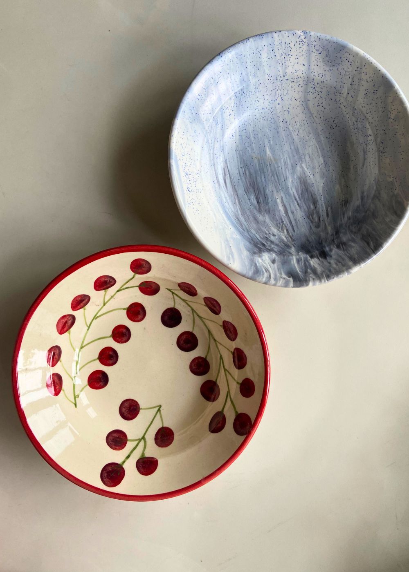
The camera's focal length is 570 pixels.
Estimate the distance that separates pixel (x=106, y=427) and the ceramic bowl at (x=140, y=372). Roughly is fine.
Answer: 5 cm.
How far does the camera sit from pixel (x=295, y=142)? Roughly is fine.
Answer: 42 cm.
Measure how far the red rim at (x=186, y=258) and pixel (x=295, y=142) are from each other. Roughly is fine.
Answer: 12 cm.
